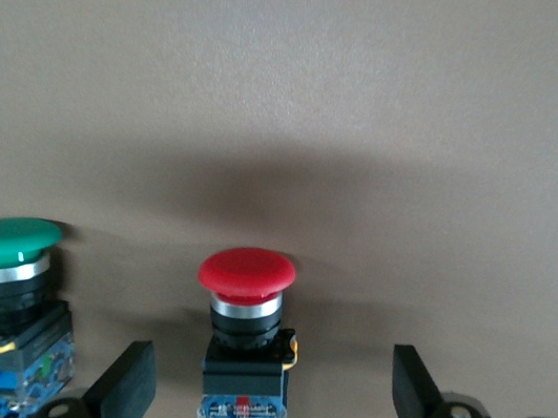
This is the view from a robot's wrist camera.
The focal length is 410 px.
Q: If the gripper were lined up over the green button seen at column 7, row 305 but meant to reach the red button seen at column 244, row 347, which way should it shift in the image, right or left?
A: Right
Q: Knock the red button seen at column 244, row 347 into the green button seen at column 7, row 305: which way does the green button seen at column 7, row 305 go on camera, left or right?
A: Left
